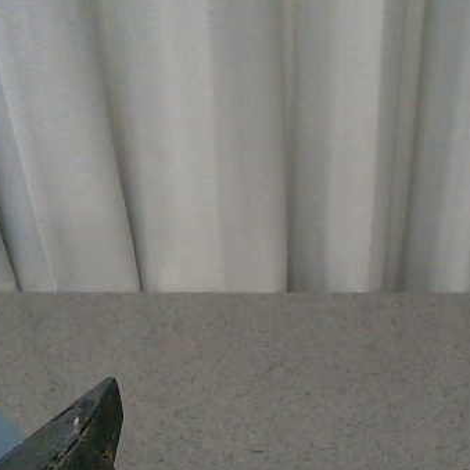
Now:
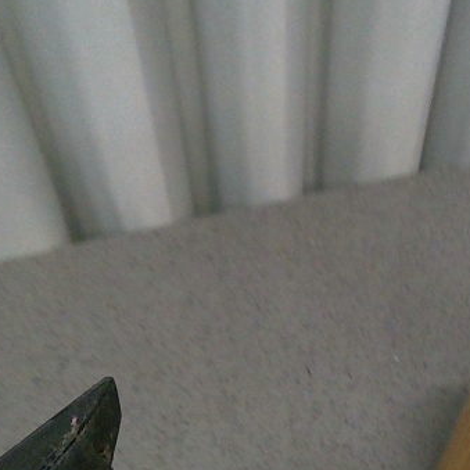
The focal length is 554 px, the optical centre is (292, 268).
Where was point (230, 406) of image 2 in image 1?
[394, 424]
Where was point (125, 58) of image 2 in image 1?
[365, 160]
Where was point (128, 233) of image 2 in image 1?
[331, 292]
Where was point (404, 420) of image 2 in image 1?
out of view
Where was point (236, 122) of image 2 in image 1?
[433, 222]
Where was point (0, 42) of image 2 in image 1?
[284, 140]
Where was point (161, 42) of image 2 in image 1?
[390, 154]
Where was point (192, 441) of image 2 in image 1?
[360, 439]
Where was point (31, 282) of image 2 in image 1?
[256, 309]
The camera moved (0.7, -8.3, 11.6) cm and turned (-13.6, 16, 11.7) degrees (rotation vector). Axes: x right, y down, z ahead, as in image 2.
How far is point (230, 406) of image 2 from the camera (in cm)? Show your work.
Same point in image 1: (394, 424)
Lens distortion: small
Without the rotation = (394, 424) rotated by (13.6, -16, -11.7) degrees = (252, 280)
Parallax in y = 280 - 406 = -126 px
Pixels from centre = 280 - 268 = 12 px
Depth = (focal length * move down - pixels from centre * move ahead) / parallax = (554 * (-8.3) - 12 * 11.6) / (-126) = (-4598.2 - 139.2) / (-126) = -4737.4 / (-126) = 37.6 cm
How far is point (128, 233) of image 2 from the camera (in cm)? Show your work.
Same point in image 1: (331, 292)
Lens distortion: small
Without the rotation = (331, 292) rotated by (13.6, -16, -11.7) degrees = (164, 166)
Parallax in y = 166 - 233 = -67 px
Pixels from centre = 166 - 268 = -102 px
Depth = (focal length * move down - pixels from centre * move ahead) / parallax = (554 * (-8.3) - (-102) * 11.6) / (-67) = (-4598.2 - (-1183.2)) / (-67) = -3415 / (-67) = 51.0 cm
